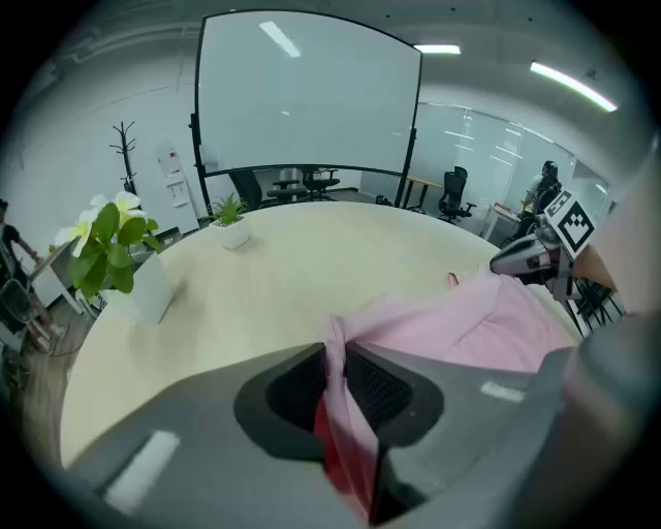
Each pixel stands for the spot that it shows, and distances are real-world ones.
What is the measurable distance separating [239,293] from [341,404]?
0.526ft

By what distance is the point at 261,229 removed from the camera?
31.1 cm

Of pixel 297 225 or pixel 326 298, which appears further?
pixel 297 225

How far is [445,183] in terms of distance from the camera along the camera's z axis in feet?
7.072

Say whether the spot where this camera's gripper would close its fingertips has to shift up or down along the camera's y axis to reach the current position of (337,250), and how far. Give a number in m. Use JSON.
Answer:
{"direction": "up", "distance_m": 0.082}

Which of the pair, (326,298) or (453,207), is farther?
(453,207)

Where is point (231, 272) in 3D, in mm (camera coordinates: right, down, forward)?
(-144, 7, 201)

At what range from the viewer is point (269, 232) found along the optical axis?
0.300 m

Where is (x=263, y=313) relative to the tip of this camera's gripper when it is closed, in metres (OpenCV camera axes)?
(-0.082, -0.004, 0.046)

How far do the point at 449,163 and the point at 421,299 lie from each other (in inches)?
142.58

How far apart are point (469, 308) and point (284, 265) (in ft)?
0.862

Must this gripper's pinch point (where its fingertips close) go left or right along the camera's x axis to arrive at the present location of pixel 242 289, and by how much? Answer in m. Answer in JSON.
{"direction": "left", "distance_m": 0.121}

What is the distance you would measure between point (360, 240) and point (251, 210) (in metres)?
1.008

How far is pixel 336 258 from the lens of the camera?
24.4 centimetres

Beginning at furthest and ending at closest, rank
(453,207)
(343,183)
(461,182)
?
(343,183), (453,207), (461,182)

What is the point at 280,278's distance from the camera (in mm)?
201

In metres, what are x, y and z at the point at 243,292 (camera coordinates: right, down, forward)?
(-0.109, 0.031, 0.175)

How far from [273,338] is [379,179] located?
420.8 cm

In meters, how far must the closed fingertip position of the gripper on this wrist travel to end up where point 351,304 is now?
0.067

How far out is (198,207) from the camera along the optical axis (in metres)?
1.859

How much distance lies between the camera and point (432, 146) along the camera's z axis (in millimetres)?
2318

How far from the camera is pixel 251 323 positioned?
144 mm

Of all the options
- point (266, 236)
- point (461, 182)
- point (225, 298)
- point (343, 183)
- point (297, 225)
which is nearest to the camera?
point (225, 298)

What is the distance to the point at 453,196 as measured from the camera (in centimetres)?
208.9

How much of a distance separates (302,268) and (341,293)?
71mm

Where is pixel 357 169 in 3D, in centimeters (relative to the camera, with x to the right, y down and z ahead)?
(15.0, -57.8, 83.0)

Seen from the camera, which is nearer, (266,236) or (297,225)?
(266,236)
